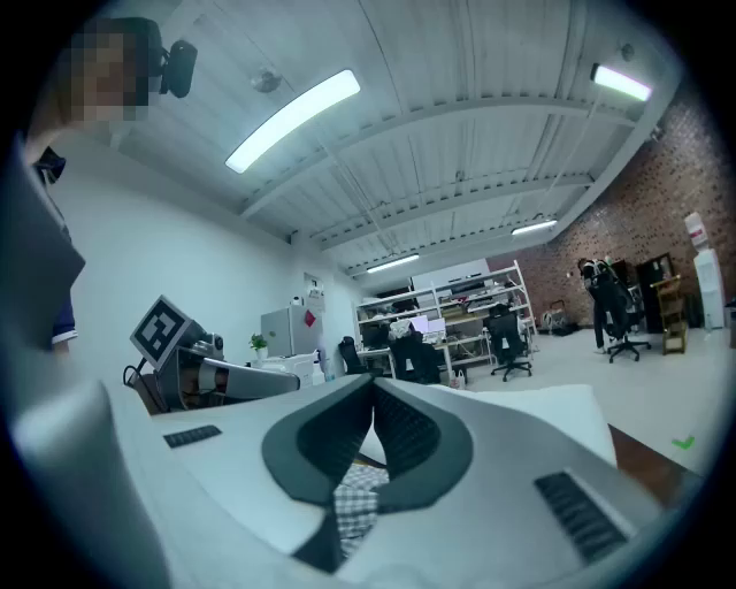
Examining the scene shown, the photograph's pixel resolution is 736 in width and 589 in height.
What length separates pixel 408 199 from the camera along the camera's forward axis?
2.35 metres

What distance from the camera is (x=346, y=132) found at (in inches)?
50.56

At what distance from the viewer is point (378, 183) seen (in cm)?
199.7

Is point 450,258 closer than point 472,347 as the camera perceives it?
No

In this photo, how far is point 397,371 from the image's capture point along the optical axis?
2350mm

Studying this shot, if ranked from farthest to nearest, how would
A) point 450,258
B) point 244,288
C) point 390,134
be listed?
point 450,258, point 244,288, point 390,134

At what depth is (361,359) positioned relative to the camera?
371.0cm

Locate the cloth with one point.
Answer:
[358, 497]

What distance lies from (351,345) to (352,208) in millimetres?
2268

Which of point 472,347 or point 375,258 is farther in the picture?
point 375,258

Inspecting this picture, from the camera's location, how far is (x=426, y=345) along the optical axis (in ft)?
7.52

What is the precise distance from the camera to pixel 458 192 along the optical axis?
7.431ft

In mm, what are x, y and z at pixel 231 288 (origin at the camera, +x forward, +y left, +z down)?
(1567, 1490, -59)

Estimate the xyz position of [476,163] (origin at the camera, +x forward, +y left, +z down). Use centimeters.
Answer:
(171.7, -135.9, -167.0)

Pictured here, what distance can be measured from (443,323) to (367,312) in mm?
1987

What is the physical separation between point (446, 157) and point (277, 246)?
255.1 centimetres

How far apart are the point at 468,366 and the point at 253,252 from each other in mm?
4258

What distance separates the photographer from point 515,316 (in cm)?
205.8
